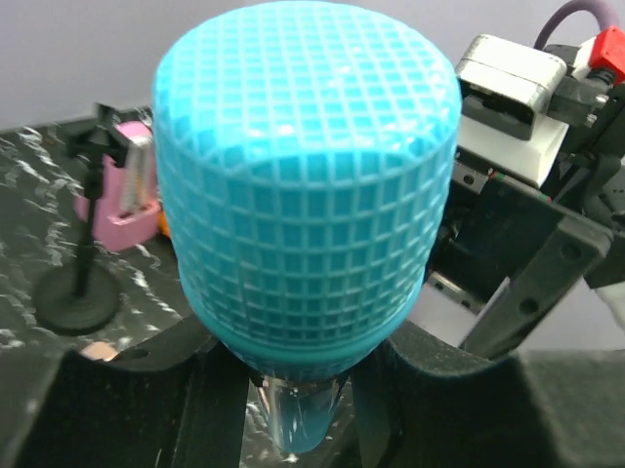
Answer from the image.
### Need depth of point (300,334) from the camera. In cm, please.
6.8

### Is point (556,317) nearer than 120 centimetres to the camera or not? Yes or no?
yes

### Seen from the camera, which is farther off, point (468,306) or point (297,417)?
point (468,306)

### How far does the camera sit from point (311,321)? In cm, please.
6.5

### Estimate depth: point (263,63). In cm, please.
5.5

